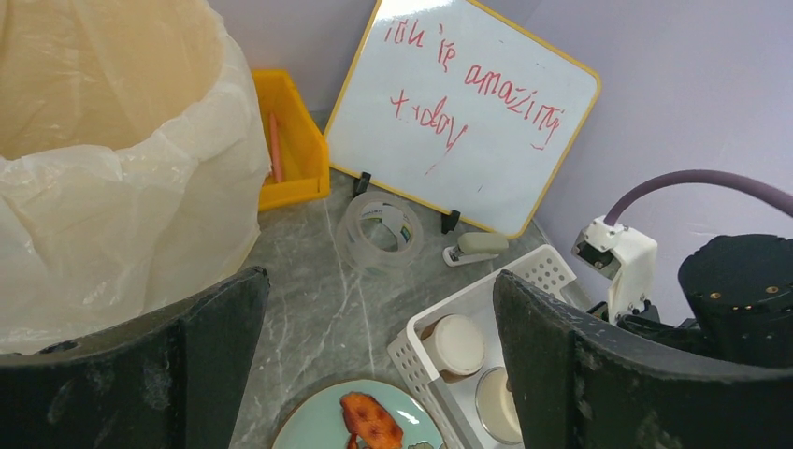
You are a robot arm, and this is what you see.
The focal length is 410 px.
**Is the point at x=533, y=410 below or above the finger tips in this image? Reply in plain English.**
The point at x=533, y=410 appears below the finger tips in the image.

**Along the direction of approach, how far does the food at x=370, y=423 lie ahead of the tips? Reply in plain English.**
2.3 centimetres in the pointing direction.

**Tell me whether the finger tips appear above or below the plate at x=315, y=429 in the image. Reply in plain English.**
The finger tips appear above the plate at x=315, y=429 in the image.

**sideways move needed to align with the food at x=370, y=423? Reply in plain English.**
Roughly 1.9 centimetres left.

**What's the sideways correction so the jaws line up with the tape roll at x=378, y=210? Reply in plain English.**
Looks like 2.1 centimetres left.

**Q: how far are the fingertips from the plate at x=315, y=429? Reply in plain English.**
About 32.2 centimetres.

